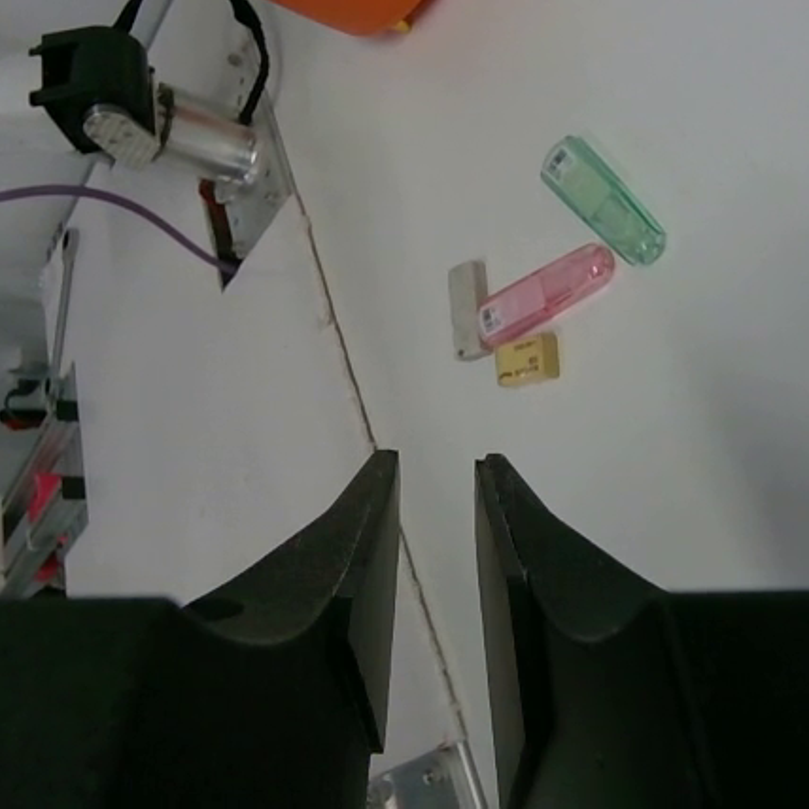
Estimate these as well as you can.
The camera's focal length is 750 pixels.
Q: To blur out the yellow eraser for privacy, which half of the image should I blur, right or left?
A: right
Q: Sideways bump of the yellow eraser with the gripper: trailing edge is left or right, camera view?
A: left
